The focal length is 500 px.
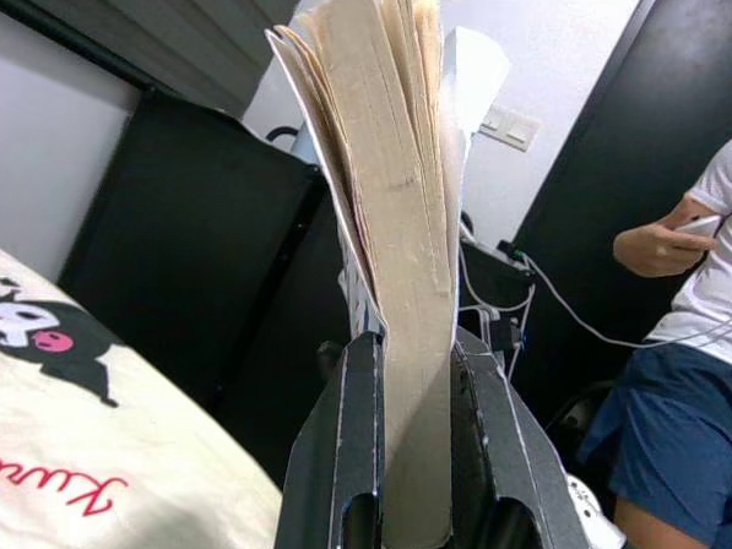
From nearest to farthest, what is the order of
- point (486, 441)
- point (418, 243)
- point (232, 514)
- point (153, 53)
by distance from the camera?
point (486, 441) < point (418, 243) < point (232, 514) < point (153, 53)

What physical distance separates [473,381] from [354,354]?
0.073 feet

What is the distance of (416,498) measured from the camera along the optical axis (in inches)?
3.49

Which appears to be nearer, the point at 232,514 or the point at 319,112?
the point at 319,112

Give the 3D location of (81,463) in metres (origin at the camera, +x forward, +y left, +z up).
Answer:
(0.301, 0.173, -0.115)

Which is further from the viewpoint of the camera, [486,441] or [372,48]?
[372,48]

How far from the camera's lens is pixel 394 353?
0.311 feet

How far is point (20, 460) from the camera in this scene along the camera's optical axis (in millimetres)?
289

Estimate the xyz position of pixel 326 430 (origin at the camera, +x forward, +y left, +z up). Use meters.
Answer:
(0.074, 0.006, -0.023)

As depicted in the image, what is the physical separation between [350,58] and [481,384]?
0.241ft

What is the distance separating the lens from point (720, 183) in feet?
3.04

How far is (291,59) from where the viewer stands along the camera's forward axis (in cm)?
11.5

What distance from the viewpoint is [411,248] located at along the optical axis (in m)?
0.10

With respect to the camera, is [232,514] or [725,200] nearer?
[232,514]

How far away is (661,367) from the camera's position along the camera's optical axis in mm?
894

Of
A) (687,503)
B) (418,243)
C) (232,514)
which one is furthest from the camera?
(687,503)

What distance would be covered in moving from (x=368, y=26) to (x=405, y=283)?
57 mm

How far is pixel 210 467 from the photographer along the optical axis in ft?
1.11

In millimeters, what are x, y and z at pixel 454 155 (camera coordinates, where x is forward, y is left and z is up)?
(122, -22, 29)

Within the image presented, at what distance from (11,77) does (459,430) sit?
1095mm

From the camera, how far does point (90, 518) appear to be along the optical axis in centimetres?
27.3

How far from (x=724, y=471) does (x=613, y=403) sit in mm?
198
